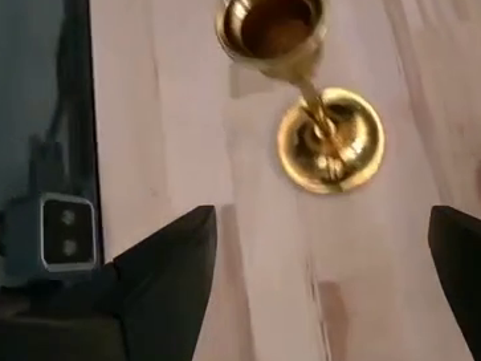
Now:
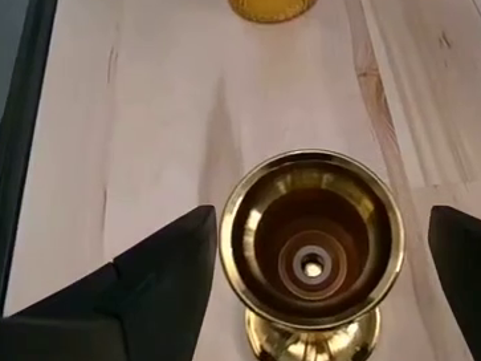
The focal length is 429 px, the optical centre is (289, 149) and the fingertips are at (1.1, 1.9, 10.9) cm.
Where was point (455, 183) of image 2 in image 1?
[452, 24]
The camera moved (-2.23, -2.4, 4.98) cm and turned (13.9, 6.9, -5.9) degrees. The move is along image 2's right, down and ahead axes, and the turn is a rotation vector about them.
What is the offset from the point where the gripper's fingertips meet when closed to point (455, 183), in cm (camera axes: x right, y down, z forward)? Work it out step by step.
In image 1: (452, 24)
Lens distortion: small
Without the rotation = (452, 24) rotated by (-13.9, -6.9, 5.9) degrees = (396, 147)
Shift in x = 396 - 455 = -59 px
Pixels from centre = 396 - 289 = 107 px
Depth = (focal length * move right - pixels from centre * move ahead) / shift = (429 * (-2.23) - 107 * 4.98) / (-59) = (-956.67 - 532.86) / (-59) = -1489.53 / (-59) = 25.2 cm
Right of the camera = (x - centre x) * depth / focal length = (455 - 289) * 25.2 / 429 = 9.8 cm
Down from the camera = (y - centre y) * depth / focal length = (183 - 149) * 25.2 / 429 = 2.0 cm
Offset = (right, down, depth) - fingertips = (9.8, 2.0, 25.2) - (1.1, 1.9, 10.9) = (8.7, 0.1, 14.3) cm
Between the fingers? no
